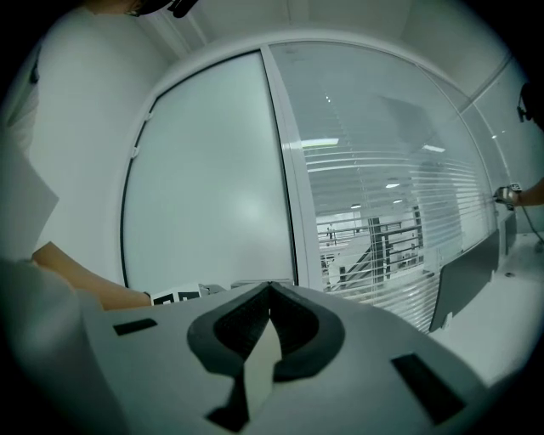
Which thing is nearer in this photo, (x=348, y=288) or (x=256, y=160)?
(x=348, y=288)

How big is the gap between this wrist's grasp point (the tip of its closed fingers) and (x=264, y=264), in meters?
0.238

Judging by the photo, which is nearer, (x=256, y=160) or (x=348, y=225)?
(x=348, y=225)

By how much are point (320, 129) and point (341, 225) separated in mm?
287

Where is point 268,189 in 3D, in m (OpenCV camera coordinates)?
(-0.010, -0.078, 0.352)

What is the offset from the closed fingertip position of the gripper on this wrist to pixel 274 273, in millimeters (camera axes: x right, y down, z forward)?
(13, 94, 219)

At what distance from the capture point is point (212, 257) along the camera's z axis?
36.1 centimetres

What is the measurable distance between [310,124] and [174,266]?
662mm

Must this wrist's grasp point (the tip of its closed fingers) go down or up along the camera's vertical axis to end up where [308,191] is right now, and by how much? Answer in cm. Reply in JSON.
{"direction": "up", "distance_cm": 11.7}

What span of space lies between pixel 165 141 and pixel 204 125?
0.256 metres

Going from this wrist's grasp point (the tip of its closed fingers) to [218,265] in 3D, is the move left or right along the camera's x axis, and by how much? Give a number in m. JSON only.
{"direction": "left", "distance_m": 0.151}

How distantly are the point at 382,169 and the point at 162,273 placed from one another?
2.741 feet

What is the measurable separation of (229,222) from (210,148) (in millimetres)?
289

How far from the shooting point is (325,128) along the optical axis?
0.324 m

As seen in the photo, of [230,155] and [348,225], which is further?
[230,155]

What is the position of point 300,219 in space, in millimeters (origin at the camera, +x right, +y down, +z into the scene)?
(67, 4, 296)

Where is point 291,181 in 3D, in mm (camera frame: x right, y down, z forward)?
(48, -91, 310)

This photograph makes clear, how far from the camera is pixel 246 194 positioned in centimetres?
36.2

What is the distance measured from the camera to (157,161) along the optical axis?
46.7 cm

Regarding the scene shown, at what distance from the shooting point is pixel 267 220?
344 millimetres

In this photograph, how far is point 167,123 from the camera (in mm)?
499

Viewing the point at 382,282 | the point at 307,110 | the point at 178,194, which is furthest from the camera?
the point at 178,194

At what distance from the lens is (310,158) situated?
32.0 cm

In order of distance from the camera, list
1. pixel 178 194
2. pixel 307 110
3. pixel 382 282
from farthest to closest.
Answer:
1. pixel 178 194
2. pixel 307 110
3. pixel 382 282

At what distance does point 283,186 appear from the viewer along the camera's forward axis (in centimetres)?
34.5

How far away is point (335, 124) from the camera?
321mm

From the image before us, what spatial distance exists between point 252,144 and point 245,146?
26 mm
